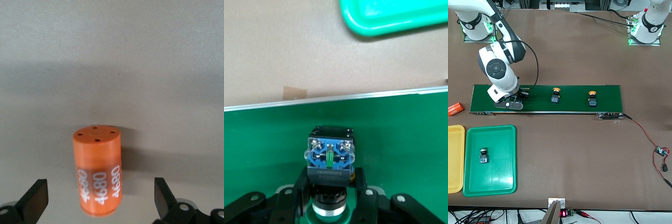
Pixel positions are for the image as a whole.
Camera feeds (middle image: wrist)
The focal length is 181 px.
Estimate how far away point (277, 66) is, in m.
0.22
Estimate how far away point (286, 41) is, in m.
0.21
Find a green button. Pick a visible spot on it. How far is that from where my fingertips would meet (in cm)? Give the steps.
Where the fingertips would meet: at (334, 178), depth ≈ 16.4 cm
Green button: at (330, 161), depth ≈ 13.4 cm
Ahead = object depth - fingertip depth = 13.4 - 16.4 = -3.0 cm
Right of the fingertips ≈ -0.1 cm
Down from the fingertips ≈ -2.4 cm
Straight-line distance = sqrt(ahead^2 + right^2 + down^2) = sqrt((-3.0)^2 + (-0.1)^2 + (-2.4)^2) = 3.8 cm
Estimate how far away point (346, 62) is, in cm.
21.5
